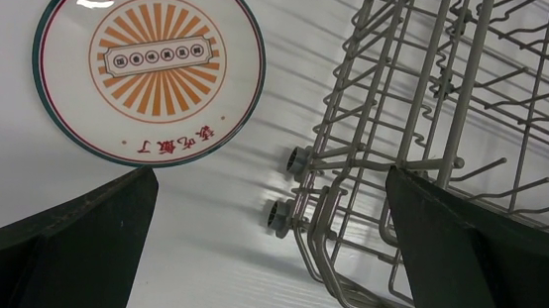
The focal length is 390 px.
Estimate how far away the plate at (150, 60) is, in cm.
34.4
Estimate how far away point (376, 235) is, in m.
0.39
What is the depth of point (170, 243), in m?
0.34
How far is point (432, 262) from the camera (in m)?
0.10
